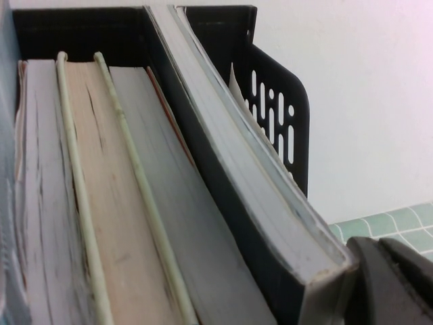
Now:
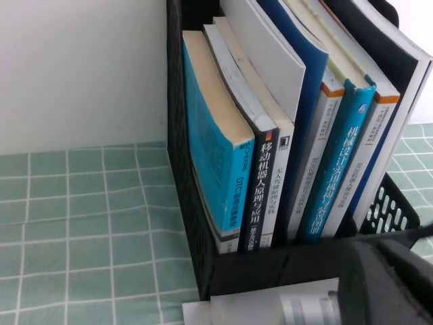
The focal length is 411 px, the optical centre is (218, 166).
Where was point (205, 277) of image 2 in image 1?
out of view
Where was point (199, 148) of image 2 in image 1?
out of view
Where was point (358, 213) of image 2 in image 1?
out of view
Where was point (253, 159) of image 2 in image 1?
out of view
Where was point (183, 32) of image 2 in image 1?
out of view
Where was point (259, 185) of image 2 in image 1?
out of view
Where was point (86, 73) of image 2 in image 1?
out of view
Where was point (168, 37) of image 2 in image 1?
out of view
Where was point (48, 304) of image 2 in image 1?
out of view
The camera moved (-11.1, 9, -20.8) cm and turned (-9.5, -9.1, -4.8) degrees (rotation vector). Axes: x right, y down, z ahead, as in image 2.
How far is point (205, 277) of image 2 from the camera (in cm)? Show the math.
In image 1: out of view, so can't triangulate
Depth ≈ 45.0 cm
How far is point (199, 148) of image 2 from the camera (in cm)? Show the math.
In image 1: out of view, so can't triangulate
Depth ≈ 41.8 cm
